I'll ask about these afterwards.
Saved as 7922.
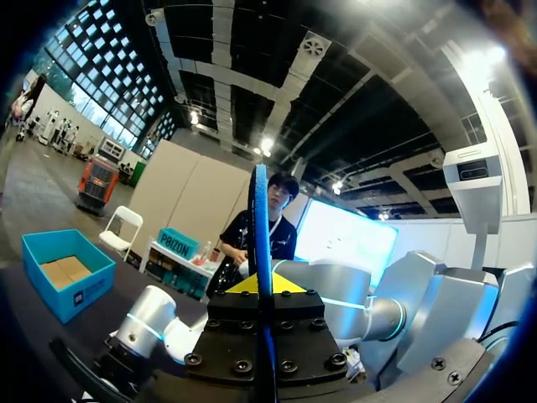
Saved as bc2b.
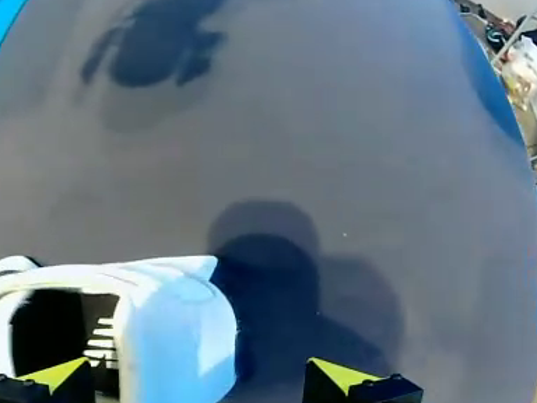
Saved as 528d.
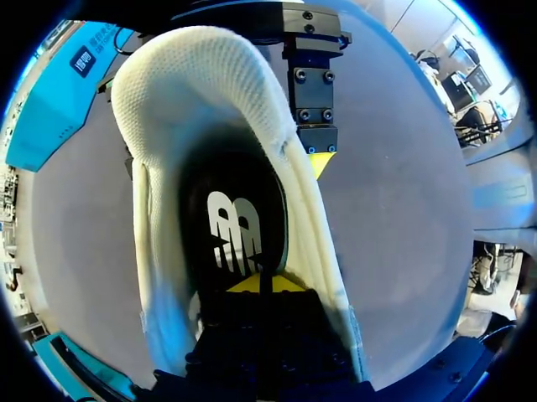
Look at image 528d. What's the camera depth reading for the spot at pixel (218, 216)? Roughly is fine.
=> I'd say 10 centimeters.
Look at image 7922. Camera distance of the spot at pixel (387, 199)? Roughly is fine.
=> I'd estimate 524 centimeters.
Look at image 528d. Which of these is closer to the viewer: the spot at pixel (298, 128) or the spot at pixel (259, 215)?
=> The spot at pixel (298, 128) is closer to the camera.
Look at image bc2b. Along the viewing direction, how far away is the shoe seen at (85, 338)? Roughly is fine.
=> Maybe 12 centimeters.
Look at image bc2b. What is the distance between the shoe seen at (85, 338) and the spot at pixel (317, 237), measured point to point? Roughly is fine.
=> approx 15 centimeters
